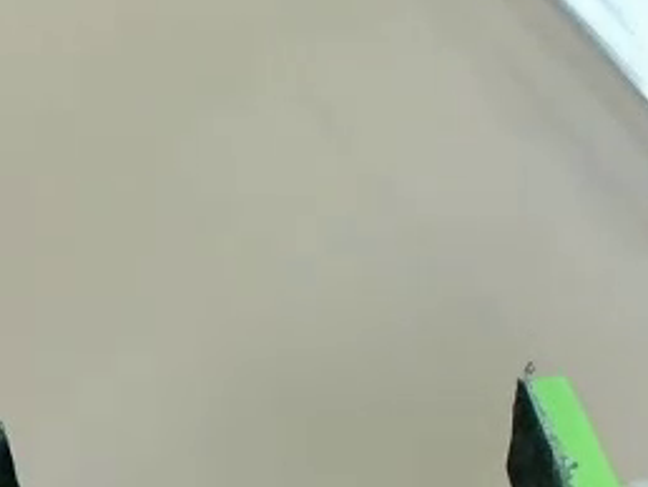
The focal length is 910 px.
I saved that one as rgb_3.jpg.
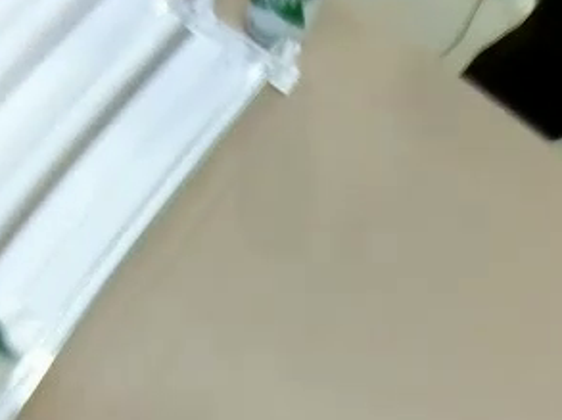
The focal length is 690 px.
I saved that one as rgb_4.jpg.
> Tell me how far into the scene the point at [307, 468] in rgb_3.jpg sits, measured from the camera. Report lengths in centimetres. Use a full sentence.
The point at [307, 468] in rgb_3.jpg appears at a camera distance of 41.5 centimeters.
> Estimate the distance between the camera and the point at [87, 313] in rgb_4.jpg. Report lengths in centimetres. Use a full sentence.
The point at [87, 313] in rgb_4.jpg is at a depth of 43.3 centimeters.
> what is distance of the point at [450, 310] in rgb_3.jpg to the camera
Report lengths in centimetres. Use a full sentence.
The point at [450, 310] in rgb_3.jpg has a depth from the camera of 40.6 centimeters.
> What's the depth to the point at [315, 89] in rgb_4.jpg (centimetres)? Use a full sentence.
Relative to the camera, the point at [315, 89] in rgb_4.jpg sits at a depth of 51.8 centimeters.
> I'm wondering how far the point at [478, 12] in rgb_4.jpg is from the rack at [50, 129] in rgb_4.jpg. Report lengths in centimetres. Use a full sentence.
From the rack at [50, 129] in rgb_4.jpg to the point at [478, 12] in rgb_4.jpg it is 152.8 centimeters.
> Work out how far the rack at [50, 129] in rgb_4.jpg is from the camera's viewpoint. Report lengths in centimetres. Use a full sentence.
The distance between the lens and the rack at [50, 129] in rgb_4.jpg is 46.5 centimeters.
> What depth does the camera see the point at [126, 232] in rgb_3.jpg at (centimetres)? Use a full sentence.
Relative to the camera, the point at [126, 232] in rgb_3.jpg sits at a depth of 43.0 centimeters.
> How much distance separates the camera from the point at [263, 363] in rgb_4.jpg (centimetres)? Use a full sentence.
The camera sees the point at [263, 363] in rgb_4.jpg at a depth of 44.5 centimeters.
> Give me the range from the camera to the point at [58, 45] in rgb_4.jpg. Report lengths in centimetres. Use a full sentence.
Looking through the camera, the point at [58, 45] in rgb_4.jpg is about 48.8 centimeters away.
